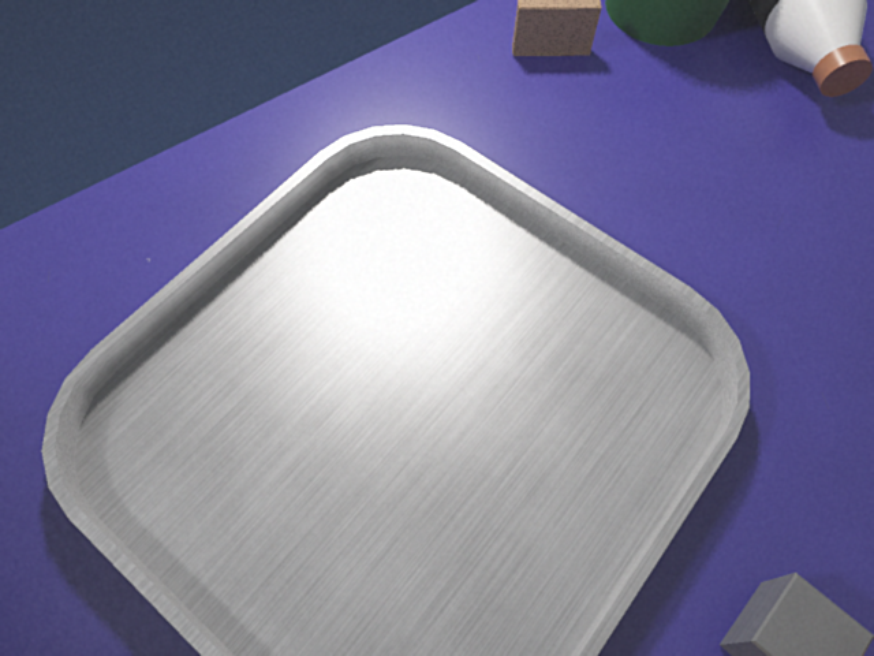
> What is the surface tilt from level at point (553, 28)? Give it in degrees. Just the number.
90
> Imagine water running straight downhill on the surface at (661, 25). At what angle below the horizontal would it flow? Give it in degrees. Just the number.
83
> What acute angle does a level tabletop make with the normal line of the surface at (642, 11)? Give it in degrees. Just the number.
6
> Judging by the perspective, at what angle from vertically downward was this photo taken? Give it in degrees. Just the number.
27
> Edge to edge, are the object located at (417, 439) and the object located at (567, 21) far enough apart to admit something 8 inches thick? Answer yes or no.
No
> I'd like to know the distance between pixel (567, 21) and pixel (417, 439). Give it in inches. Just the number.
12
